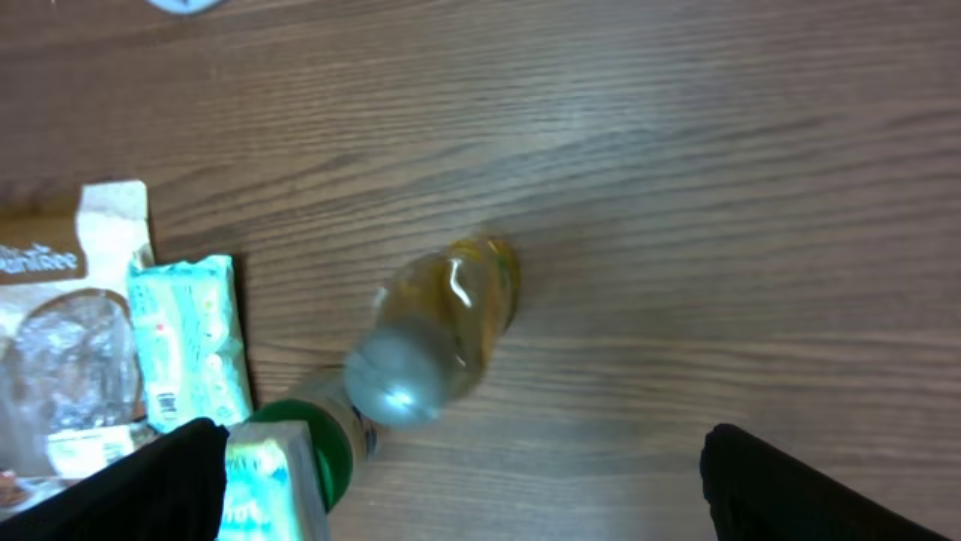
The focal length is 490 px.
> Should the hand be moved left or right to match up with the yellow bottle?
left
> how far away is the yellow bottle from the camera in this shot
140 mm
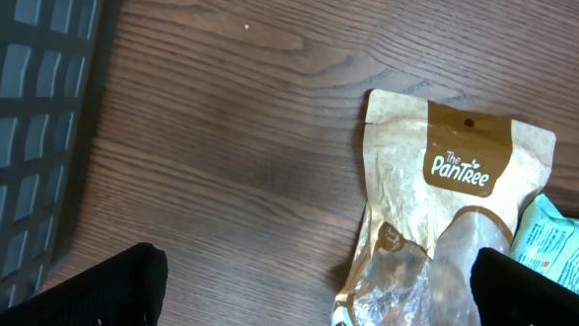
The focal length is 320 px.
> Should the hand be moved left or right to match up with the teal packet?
right
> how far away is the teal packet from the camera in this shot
239 mm
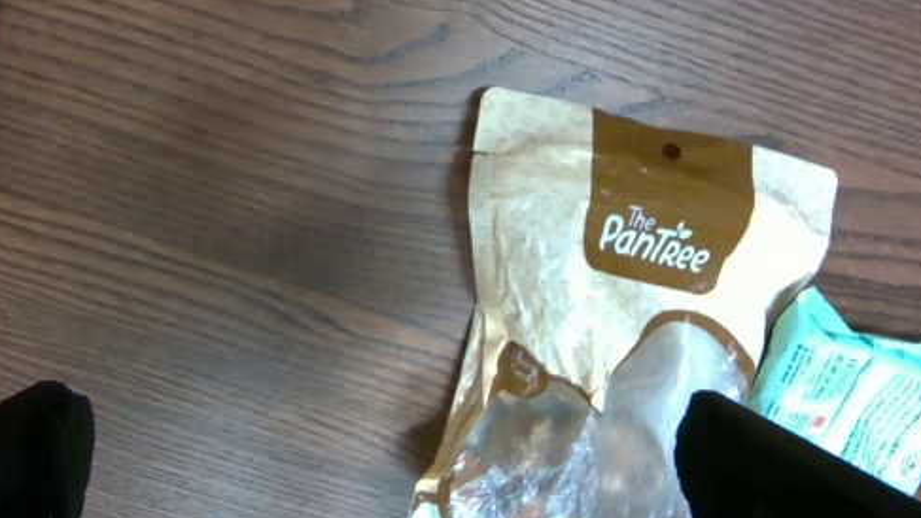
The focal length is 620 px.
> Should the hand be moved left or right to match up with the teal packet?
right
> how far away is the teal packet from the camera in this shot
240 mm
